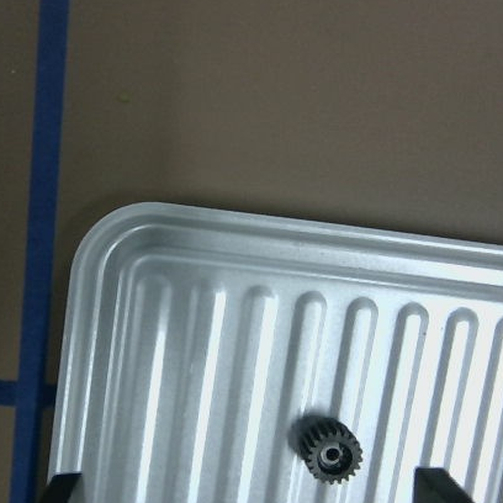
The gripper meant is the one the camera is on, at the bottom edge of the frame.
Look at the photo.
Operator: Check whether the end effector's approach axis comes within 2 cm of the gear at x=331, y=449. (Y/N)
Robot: N
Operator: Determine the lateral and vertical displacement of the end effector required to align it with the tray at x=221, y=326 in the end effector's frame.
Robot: left: 5 mm; up: 34 mm
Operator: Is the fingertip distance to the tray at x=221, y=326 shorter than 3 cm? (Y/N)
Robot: N
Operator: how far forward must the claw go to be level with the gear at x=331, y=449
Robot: 61 mm
